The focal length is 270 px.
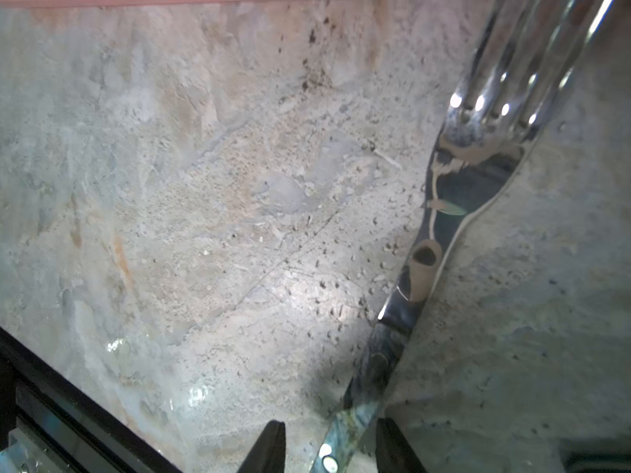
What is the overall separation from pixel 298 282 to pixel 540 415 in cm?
8.8

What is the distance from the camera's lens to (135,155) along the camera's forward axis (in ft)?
0.429

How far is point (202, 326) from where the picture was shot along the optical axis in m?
0.136

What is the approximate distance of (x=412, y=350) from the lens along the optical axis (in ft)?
0.305

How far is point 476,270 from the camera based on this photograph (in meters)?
0.080

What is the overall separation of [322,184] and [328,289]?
0.037m

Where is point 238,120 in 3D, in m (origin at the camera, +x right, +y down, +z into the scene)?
(-0.030, -0.042, 0.103)

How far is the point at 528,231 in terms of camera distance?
0.238ft

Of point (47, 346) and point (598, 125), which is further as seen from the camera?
point (47, 346)

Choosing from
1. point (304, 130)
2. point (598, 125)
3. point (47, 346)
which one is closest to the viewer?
point (598, 125)

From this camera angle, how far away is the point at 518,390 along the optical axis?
3.20 inches

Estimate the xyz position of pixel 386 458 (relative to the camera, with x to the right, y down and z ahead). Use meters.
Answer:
(0.022, 0.063, 0.080)

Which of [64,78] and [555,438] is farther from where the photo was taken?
[64,78]

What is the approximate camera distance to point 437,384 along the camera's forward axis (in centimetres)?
9.1

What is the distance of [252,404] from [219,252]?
0.073 meters

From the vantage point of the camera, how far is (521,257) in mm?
74

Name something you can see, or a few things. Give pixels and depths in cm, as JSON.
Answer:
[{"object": "blurred fork", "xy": [470, 172], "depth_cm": 7.5}, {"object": "desk", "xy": [195, 395], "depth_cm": 15.1}]

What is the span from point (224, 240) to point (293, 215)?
37 millimetres
